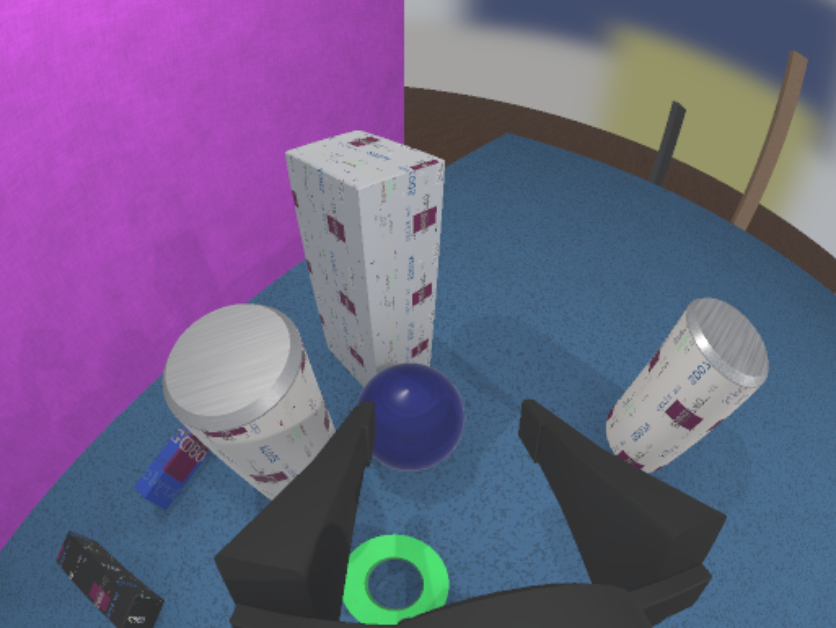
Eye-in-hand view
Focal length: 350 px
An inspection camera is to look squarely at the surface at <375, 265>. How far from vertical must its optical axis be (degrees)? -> 90
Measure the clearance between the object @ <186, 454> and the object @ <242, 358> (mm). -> 33
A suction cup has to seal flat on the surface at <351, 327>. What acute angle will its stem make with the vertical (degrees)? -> 90
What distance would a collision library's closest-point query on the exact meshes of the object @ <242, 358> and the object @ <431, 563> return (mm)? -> 41
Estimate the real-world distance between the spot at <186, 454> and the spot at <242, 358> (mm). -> 132
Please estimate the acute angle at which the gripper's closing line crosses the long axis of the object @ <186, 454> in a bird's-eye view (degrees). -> 64
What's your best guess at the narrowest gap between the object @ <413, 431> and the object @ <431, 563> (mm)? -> 38
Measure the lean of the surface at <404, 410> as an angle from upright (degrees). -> 69
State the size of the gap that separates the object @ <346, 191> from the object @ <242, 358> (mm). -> 40
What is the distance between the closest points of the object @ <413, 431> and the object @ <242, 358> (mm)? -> 13
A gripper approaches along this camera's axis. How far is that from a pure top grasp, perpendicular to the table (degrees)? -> 44
